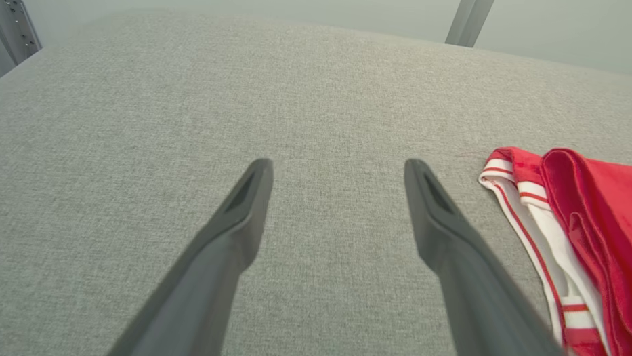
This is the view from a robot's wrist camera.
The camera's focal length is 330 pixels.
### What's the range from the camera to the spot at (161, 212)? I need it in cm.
~20.2 cm

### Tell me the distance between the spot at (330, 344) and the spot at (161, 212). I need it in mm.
~122 mm

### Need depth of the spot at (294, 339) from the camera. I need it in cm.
~17.1 cm

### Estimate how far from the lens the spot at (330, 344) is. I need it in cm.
~17.1 cm

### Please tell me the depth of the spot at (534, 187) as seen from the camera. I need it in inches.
~8.6 in

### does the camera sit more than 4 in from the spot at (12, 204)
yes

